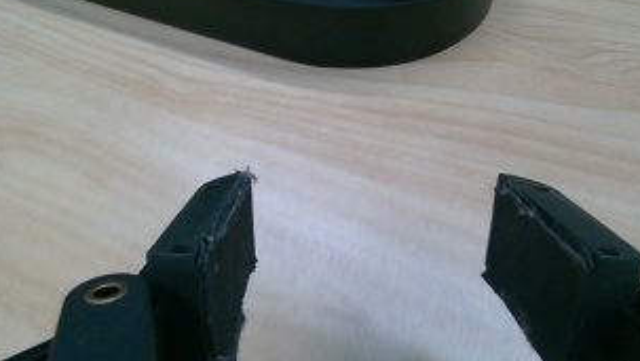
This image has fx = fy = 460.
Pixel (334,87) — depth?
approximately 194 mm

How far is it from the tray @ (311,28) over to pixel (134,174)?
approximately 90 mm

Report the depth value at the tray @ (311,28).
approximately 188 mm

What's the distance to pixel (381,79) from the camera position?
approximately 197 mm

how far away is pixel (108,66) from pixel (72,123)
approximately 35 mm

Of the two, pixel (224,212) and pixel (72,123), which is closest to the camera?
pixel (224,212)

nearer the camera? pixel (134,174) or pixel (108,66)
pixel (134,174)

